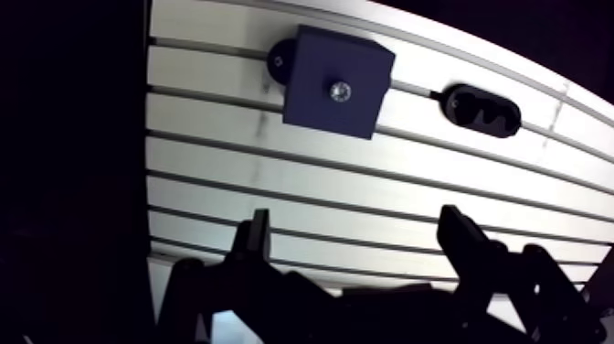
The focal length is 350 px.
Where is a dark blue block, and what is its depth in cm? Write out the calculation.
Location: (320, 56)
Edges: (291, 73), (387, 92)
Size in pixels = sqrt((387 - 291)^2 + (92 - 73)^2) = 98 px
Actual size ≈ 7.6 cm
Depth = focal length * actual size / size in pixels = 350 * 7.6 / 98 = 27.1 cm
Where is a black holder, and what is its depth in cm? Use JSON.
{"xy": [482, 110], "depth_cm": 30.8}
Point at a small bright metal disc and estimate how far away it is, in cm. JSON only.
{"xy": [340, 91], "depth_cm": 25.8}
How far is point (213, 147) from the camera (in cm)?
36.5
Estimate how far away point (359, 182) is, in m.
0.386
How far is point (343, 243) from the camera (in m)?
0.430
